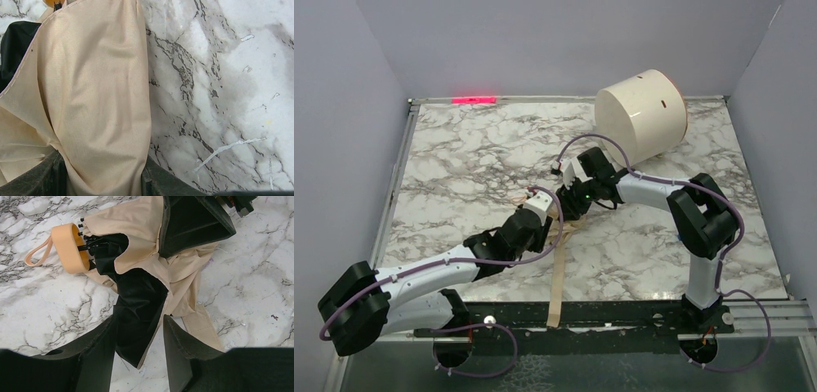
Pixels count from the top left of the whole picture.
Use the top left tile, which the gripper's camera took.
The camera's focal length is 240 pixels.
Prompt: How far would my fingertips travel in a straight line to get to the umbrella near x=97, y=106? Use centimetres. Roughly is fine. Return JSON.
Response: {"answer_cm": 5}

